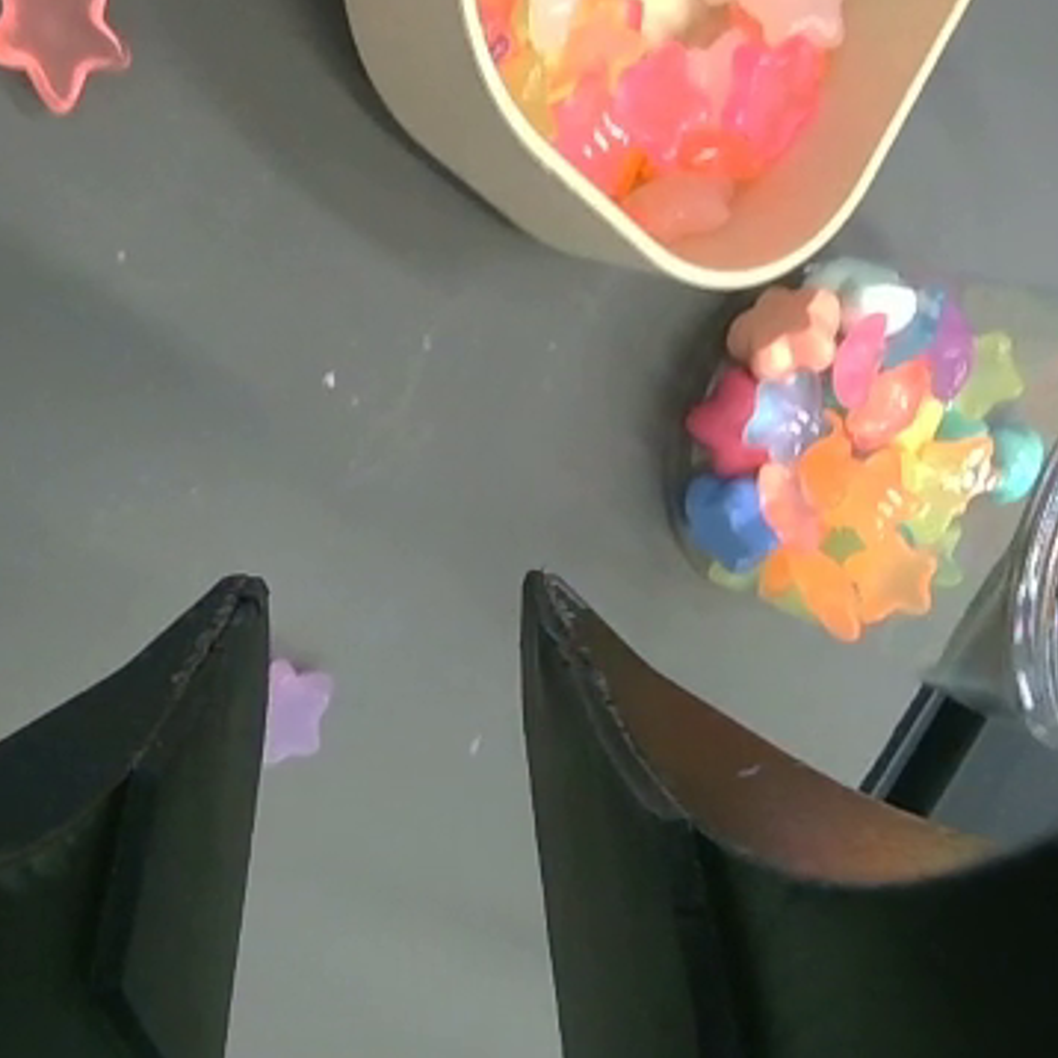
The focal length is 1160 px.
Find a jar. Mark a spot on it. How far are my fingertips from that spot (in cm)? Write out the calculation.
Where the fingertips would meet: pixel (391, 606), depth ≈ 14.9 cm
Jar: pixel (1024, 492), depth ≈ 19.5 cm
Forward = object depth − fingertip depth = 19.5 − 14.9 = 4.6 cm
Right of the fingertips ≈ 10.8 cm
Down from the fingertips ≈ -1.3 cm
Distance = √(forward² + right² + down²) = √(4.6² + 10.8² + (-1.3)²) = 11.8 cm
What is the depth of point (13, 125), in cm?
17.3
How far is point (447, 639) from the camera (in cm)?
24.3
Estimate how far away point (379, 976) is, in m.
0.26
